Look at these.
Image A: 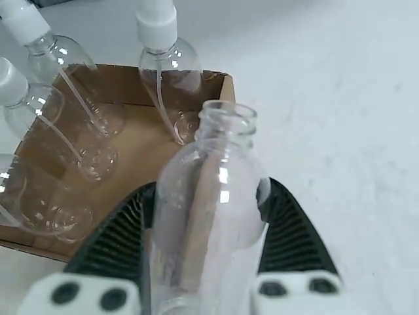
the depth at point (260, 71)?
13.4 inches.
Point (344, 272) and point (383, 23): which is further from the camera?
Point (383, 23).
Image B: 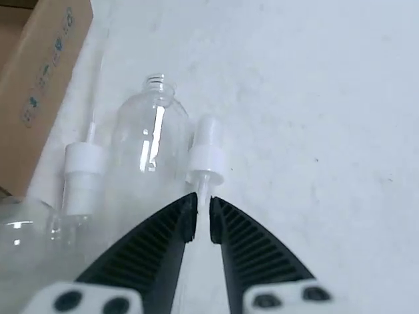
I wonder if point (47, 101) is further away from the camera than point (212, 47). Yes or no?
No.
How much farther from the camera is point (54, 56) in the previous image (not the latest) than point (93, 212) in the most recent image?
1.3 inches.
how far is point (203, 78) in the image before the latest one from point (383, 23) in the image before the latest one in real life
9.8 inches.
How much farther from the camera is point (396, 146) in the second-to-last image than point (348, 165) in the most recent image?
2.1 inches.
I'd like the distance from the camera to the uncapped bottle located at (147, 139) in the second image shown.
8.0 inches.
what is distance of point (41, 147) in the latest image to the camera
7.5 inches.
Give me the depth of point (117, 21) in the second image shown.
10.0 inches.
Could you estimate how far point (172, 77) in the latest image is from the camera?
9.1 inches.
